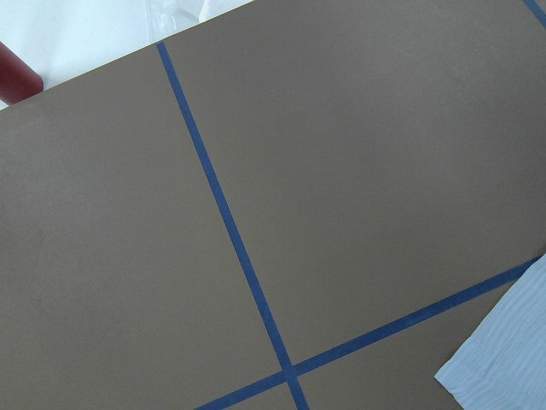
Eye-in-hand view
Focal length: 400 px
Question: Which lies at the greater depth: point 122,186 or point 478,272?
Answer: Farther: point 122,186

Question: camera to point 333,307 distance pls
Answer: Around 0.373m.

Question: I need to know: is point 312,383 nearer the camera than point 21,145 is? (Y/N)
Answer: Y

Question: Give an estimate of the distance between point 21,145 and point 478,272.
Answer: Estimated: 0.510m.

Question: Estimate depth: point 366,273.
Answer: The camera is 0.378m from point 366,273.

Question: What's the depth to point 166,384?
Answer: About 0.371m from the camera.

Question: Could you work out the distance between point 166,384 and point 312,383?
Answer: I'd say 0.136m.

